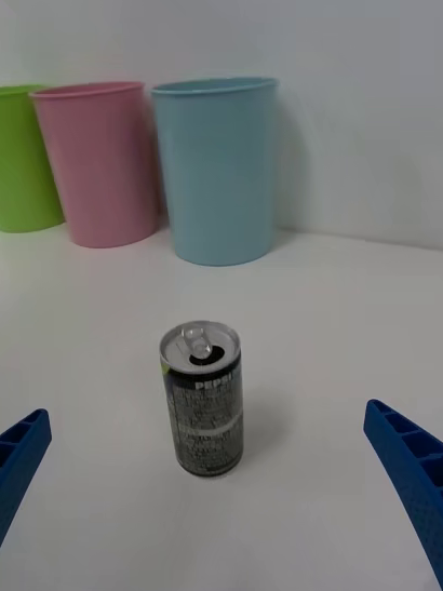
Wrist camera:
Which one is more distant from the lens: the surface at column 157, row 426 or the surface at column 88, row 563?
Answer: surface at column 157, row 426
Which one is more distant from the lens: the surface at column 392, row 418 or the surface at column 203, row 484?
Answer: surface at column 203, row 484
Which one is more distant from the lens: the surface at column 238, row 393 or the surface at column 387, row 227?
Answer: surface at column 387, row 227
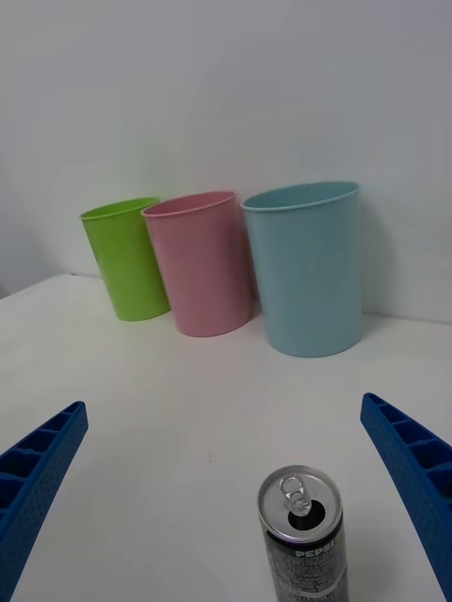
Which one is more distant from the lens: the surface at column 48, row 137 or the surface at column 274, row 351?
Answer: surface at column 48, row 137
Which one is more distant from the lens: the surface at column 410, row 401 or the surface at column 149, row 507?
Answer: surface at column 410, row 401
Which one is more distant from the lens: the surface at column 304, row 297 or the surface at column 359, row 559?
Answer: surface at column 304, row 297
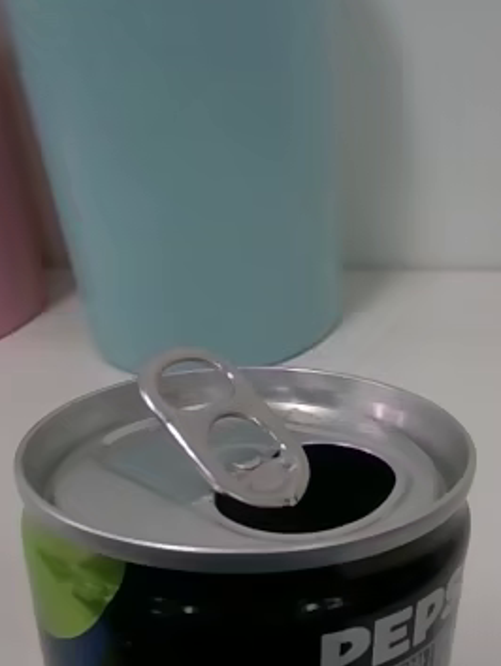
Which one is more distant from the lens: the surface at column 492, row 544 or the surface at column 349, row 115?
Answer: surface at column 349, row 115
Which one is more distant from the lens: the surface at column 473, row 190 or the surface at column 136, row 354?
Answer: surface at column 473, row 190
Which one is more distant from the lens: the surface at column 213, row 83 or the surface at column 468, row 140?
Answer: surface at column 468, row 140
